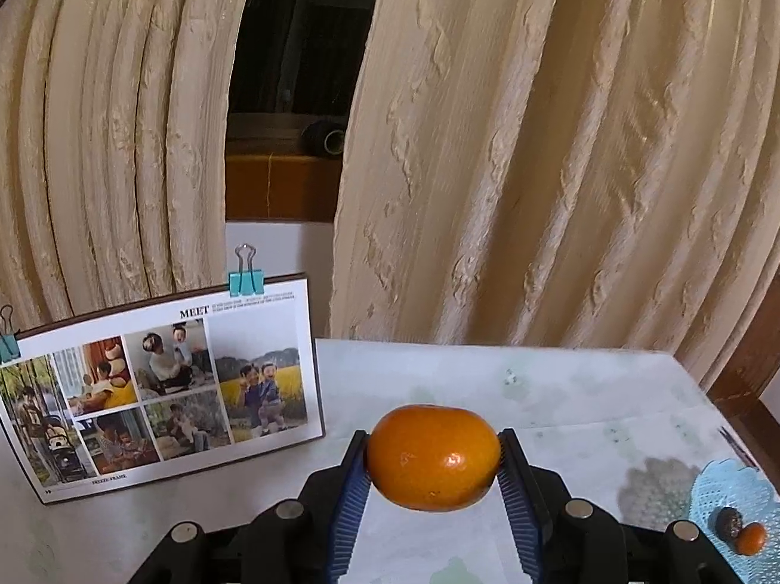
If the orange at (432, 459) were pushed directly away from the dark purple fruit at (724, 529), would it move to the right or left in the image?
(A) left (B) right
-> (A)
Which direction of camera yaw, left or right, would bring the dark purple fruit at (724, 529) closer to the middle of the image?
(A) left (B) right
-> (B)
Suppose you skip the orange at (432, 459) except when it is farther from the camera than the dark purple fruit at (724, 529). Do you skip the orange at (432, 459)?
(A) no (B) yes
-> (B)
